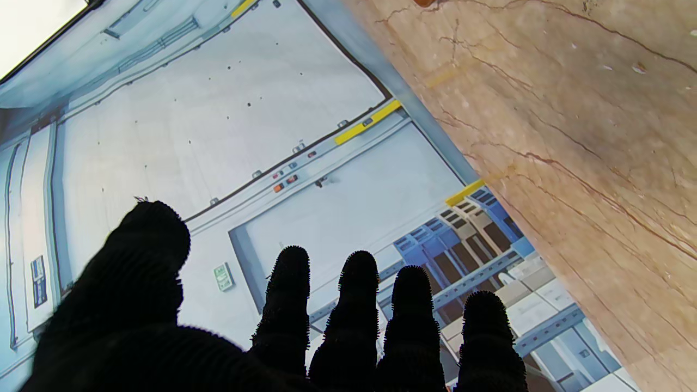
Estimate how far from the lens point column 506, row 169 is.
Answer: 37.2 cm.
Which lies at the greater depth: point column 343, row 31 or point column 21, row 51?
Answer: Point column 21, row 51.
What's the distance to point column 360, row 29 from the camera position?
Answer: 63.6 cm.
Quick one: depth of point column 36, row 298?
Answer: 55.6 cm.
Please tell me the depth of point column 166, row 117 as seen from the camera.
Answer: 68.4 cm.
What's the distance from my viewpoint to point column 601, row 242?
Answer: 27.3 cm.
